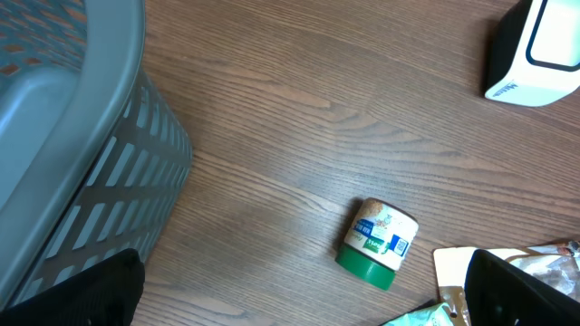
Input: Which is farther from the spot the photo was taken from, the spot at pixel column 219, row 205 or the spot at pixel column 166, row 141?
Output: Ranking the spot at pixel column 219, row 205 and the spot at pixel column 166, row 141 by depth, the farther comes out as the spot at pixel column 219, row 205.
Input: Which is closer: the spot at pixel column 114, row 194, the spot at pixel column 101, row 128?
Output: When the spot at pixel column 114, row 194 and the spot at pixel column 101, row 128 are compared by distance to the camera, the closer is the spot at pixel column 101, row 128.
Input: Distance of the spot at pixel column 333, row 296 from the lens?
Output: The spot at pixel column 333, row 296 sits 36 centimeters from the camera.
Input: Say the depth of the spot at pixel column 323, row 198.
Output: The spot at pixel column 323, row 198 sits 37 centimeters from the camera.
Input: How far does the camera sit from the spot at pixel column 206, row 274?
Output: The range from the camera to the spot at pixel column 206, row 274 is 36 centimeters.
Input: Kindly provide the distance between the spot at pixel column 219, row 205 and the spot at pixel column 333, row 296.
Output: The vector from the spot at pixel column 219, row 205 to the spot at pixel column 333, row 296 has a length of 18 centimeters.
